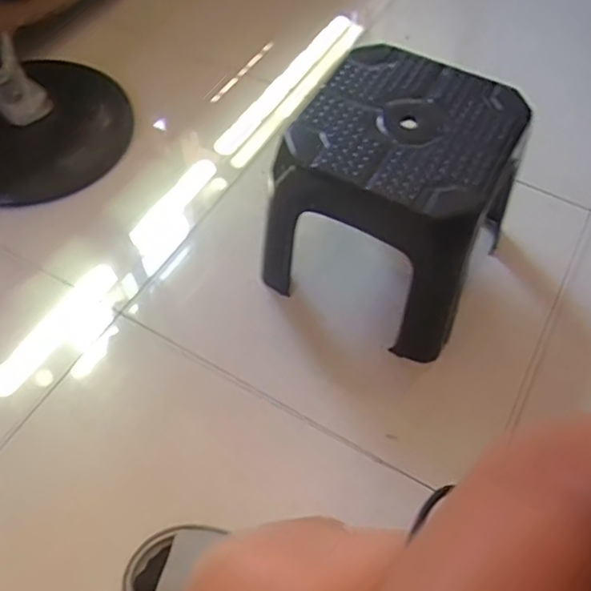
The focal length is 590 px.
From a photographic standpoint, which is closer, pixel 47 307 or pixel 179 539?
pixel 179 539

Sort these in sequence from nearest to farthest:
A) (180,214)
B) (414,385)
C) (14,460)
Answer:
1. (14,460)
2. (414,385)
3. (180,214)

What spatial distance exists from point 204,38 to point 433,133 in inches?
38.27

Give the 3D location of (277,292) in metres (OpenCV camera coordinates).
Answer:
(-0.028, -0.004, 0.915)

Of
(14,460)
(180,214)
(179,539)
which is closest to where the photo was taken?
(179,539)

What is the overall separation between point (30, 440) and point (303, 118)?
0.565 metres

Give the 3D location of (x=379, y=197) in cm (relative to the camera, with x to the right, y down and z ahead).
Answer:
(9.9, -11.6, 69.2)

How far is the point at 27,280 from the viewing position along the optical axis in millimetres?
946

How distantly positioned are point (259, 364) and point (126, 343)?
20.8 cm

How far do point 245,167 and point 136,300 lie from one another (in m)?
0.323

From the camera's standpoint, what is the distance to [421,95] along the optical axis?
754mm

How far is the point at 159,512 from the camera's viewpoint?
77.2cm

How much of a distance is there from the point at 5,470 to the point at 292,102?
80.2cm

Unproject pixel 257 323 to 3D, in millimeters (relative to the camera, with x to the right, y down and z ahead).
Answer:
(-60, 44, 925)

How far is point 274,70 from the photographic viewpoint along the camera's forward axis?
1192 millimetres

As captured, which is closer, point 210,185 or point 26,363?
point 26,363

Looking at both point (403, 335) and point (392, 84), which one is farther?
point (403, 335)

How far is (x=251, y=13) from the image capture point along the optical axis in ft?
4.767

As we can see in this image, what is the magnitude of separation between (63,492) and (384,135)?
0.617 m

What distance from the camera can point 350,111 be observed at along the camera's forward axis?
2.444 feet

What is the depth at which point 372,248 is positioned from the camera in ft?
2.467

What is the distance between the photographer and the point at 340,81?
77.8 centimetres

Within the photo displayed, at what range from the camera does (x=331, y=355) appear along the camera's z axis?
0.918 m
